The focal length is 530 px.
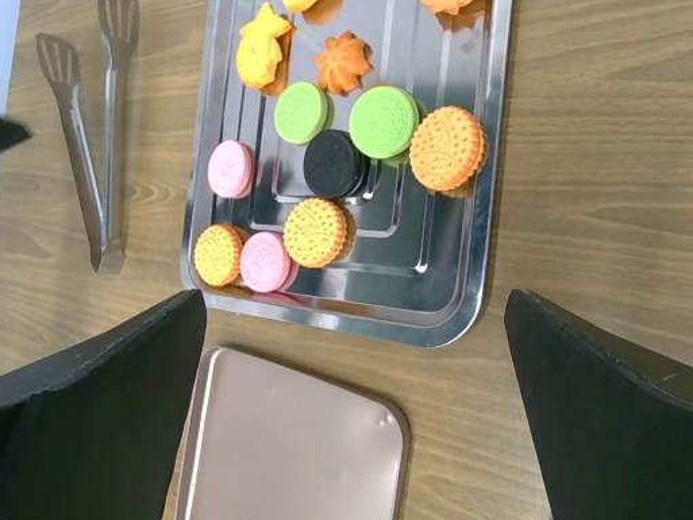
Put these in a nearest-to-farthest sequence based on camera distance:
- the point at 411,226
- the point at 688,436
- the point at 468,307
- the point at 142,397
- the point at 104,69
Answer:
the point at 688,436, the point at 142,397, the point at 468,307, the point at 411,226, the point at 104,69

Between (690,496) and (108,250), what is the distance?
1.727 ft

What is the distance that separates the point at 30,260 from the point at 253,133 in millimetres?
359

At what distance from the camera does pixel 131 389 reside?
0.102 m

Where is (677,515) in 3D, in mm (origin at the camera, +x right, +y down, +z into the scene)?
(47, 36, 73)

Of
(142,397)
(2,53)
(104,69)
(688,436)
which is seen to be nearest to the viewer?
(688,436)

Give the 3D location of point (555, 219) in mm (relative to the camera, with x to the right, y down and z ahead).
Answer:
(113, -22, 282)

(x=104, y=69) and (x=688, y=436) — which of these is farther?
(x=104, y=69)

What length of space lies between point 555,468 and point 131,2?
58.0 centimetres

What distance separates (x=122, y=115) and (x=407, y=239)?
348mm

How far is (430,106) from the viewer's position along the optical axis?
33.0 centimetres

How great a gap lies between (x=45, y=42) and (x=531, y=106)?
59.6cm

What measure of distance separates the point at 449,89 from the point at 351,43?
0.082 metres

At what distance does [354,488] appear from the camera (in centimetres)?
33.5

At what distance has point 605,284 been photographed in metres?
0.265

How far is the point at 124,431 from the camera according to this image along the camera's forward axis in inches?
3.91

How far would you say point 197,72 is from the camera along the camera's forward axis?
0.462 m

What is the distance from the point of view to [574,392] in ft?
0.349

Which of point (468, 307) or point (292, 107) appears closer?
point (468, 307)

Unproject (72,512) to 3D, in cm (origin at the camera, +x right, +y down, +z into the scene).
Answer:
(-4.3, 3.9, 8.1)

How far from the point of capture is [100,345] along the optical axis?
4.32 inches

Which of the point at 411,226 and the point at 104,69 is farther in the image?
the point at 104,69

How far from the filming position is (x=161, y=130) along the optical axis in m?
0.485
